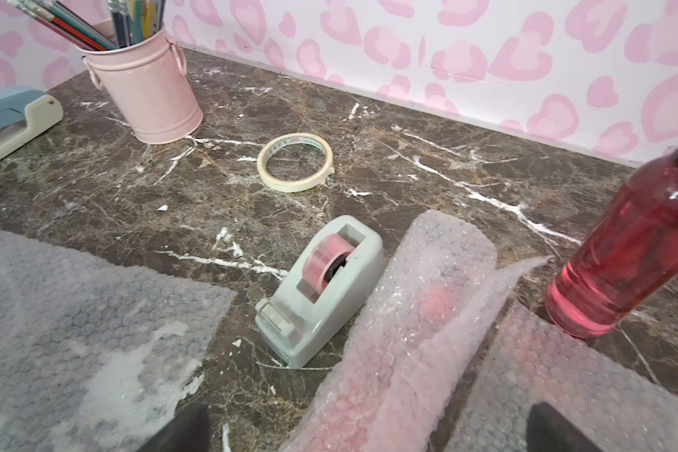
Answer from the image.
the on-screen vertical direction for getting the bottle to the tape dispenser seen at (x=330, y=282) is down
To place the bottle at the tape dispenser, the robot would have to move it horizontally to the left in the image.
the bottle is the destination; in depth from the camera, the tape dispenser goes closer
